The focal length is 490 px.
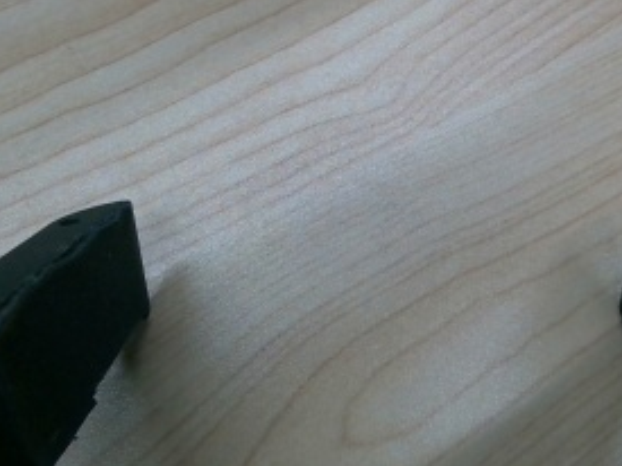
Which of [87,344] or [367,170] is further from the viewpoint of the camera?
[367,170]

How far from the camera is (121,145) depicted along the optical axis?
11.3 cm

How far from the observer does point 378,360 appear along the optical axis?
93 millimetres

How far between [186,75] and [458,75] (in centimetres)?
6.5

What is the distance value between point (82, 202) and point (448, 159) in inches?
3.14

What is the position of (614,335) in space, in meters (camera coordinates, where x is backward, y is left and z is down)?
(-0.091, -0.059, 0.020)

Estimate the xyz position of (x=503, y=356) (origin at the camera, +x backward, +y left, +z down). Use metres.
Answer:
(-0.091, -0.037, 0.024)

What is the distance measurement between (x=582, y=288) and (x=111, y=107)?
0.110 metres

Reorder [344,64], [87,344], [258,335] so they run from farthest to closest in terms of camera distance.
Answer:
1. [344,64]
2. [258,335]
3. [87,344]

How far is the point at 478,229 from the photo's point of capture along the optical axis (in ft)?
0.331

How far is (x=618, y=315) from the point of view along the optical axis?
9.2 cm

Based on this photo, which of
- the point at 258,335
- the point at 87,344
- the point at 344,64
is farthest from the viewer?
the point at 344,64

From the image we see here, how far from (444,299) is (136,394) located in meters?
0.061

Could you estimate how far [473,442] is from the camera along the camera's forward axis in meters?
0.086

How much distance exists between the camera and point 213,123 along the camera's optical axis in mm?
114

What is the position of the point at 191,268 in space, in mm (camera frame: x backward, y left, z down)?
(-102, 24, 7)

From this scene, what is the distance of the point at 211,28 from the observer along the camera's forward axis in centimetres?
12.4

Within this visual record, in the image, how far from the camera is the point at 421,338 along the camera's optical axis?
0.308 feet

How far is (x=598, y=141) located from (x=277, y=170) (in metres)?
0.073

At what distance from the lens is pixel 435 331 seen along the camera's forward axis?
0.094 m

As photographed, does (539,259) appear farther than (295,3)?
No

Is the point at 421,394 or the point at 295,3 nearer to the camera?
the point at 421,394

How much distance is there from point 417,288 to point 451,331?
11 millimetres
